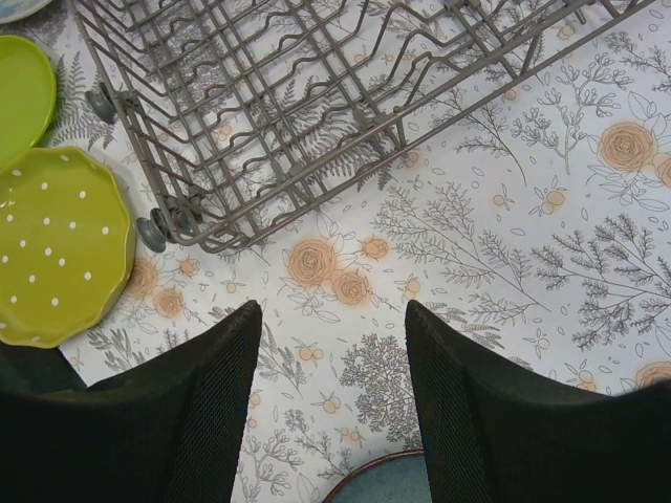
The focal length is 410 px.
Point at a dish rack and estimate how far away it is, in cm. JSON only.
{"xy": [257, 107], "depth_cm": 38.3}
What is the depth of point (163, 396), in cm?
6.7
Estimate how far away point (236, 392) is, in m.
0.11
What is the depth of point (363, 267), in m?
0.35
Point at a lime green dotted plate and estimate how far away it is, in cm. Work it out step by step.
Location: (66, 222)
Edges: (67, 148), (67, 337)
Apparent size = 337 − 148 = 189 px
True size ≈ 18.3 cm
Distance = focal length × true size ÷ apparent size = 410 × 18.3 ÷ 189 = 39.7 cm
